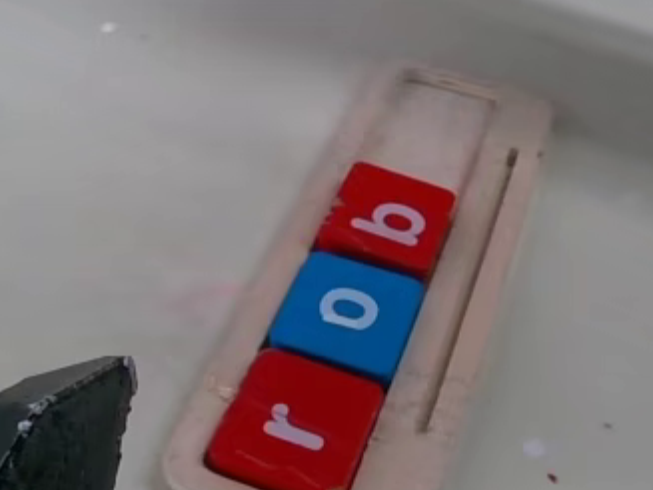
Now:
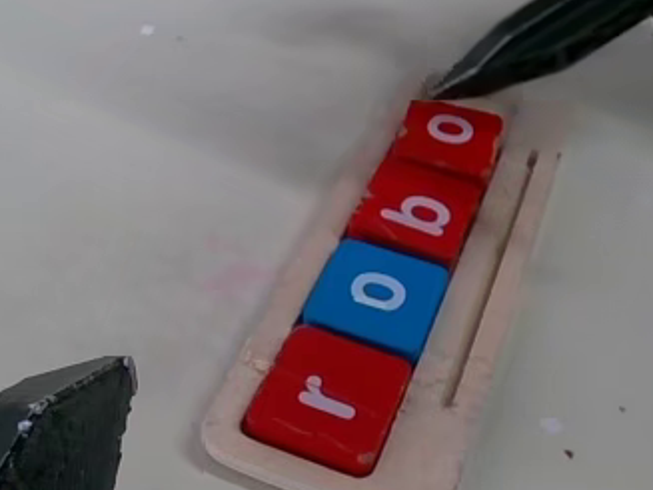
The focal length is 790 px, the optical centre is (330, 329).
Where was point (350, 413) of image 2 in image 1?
[319, 443]
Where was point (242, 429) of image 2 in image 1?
[205, 463]
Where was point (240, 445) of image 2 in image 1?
[203, 480]
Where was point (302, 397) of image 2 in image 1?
[268, 427]
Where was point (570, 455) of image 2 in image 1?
[553, 479]
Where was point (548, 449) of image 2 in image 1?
[530, 473]
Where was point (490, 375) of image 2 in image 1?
[467, 395]
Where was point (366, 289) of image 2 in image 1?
[336, 306]
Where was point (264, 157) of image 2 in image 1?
[231, 164]
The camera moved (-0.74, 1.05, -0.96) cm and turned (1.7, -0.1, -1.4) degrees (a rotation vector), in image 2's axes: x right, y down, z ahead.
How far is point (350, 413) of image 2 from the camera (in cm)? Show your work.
In image 1: (319, 443)
Lens distortion: small
Without the rotation = (319, 443) rotated by (-1.7, 0.1, 1.4) degrees = (317, 467)
Shift in y = 467 - 413 = 54 px
Pixels from centre = 467 - 329 = 138 px
Depth = (focal length · move down - pixels from centre · move ahead) / shift = (790 · 1.05 - 138 · (-0.96)) / 54 = (829.5 - (-132.48)) / 54 = 961.98 / 54 = 17.8 cm
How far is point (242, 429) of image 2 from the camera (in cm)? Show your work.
In image 1: (205, 463)
Lens distortion: small
Without the rotation = (205, 463) rotated by (-1.7, 0.1, 1.4) degrees = (202, 484)
Shift in y = 484 - 429 = 55 px
Pixels from centre = 484 - 329 = 155 px
Depth = (focal length · move down - pixels from centre · move ahead) / shift = (790 · 1.05 - 155 · (-0.96)) / 55 = (829.5 - (-148.8)) / 55 = 978.3 / 55 = 17.8 cm
